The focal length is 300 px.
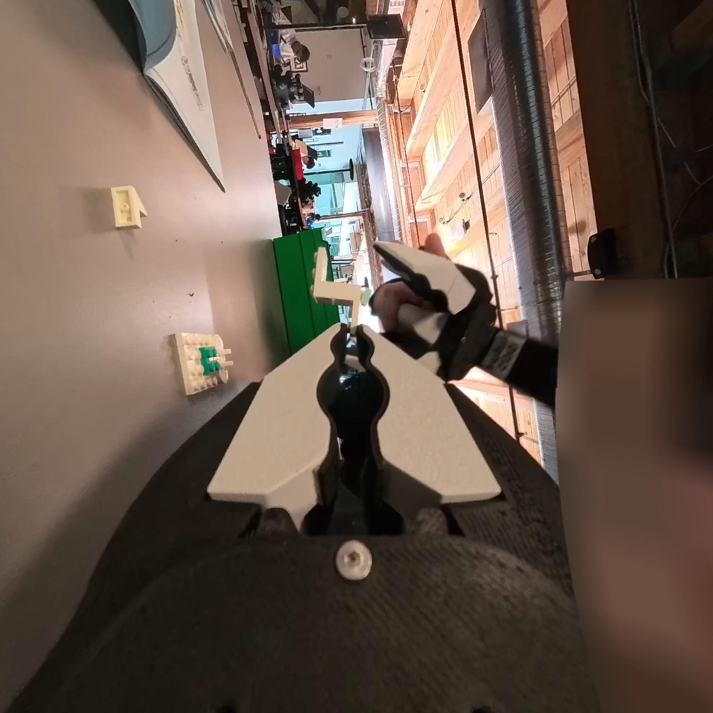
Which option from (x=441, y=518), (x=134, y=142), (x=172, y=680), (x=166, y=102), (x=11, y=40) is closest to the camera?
(x=172, y=680)

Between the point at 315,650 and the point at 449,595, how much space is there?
0.021m

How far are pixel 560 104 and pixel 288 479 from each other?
434.8 cm

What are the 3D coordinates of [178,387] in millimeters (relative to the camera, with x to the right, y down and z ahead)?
(-88, 15, 147)

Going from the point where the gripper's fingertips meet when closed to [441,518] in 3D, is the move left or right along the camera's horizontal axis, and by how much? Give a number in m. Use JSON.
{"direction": "right", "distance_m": 0.017}

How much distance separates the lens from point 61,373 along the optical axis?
0.279 ft

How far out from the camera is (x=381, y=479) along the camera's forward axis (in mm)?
77

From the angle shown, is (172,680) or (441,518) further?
(441,518)

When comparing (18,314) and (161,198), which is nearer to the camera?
(18,314)

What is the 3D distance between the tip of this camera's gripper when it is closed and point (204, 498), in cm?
10.5

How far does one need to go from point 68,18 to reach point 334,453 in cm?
18.2

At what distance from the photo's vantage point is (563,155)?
109.47 inches

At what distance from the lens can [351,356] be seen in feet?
0.566

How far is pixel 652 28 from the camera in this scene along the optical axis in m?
1.960

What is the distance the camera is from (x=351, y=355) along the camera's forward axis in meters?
0.171

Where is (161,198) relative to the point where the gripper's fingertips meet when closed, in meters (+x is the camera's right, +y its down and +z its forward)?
(-0.104, -0.069, 0.007)

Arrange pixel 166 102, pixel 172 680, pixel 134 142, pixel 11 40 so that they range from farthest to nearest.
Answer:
pixel 166 102 → pixel 134 142 → pixel 11 40 → pixel 172 680

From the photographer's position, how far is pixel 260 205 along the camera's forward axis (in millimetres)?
485

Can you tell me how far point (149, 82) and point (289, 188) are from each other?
15.266 feet

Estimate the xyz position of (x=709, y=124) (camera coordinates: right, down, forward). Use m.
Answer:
(2.259, -1.483, 1.917)

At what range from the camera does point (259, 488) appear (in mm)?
65

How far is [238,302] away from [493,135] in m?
5.145

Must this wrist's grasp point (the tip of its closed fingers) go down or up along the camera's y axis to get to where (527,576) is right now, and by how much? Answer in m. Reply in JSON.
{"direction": "down", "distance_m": 0.051}

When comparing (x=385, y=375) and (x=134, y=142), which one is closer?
(x=385, y=375)

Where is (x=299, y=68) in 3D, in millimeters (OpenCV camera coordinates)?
(-867, -4358, 4521)

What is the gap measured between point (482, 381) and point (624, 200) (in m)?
3.272

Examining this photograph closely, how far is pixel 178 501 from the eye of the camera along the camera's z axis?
6.3cm
